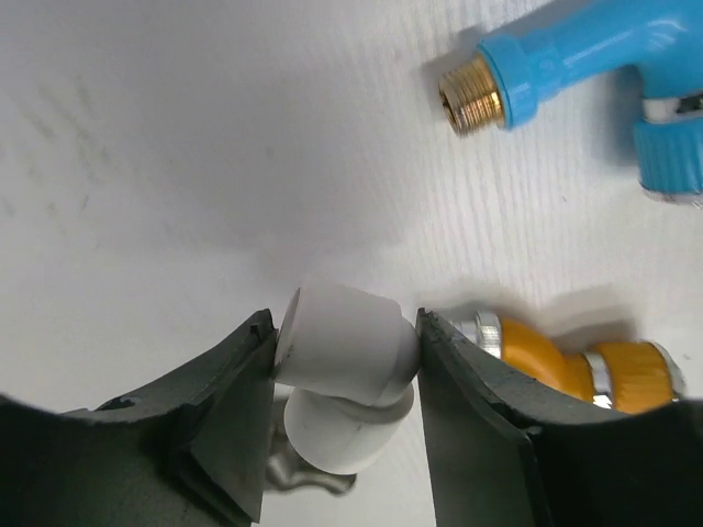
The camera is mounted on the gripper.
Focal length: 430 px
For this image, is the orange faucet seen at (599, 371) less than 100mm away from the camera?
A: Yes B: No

B

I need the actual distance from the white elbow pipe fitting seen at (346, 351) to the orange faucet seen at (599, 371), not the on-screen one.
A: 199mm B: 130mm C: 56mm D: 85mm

B

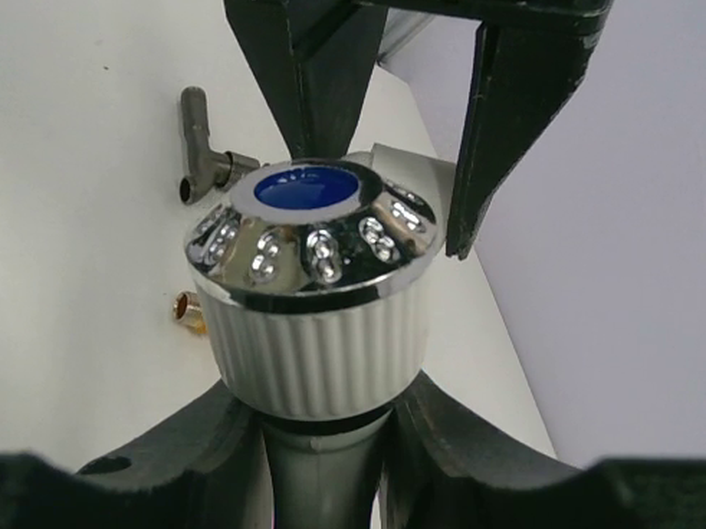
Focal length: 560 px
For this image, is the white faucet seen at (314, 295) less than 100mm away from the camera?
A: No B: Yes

B

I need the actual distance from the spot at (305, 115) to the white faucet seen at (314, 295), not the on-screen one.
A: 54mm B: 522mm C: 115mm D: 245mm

C

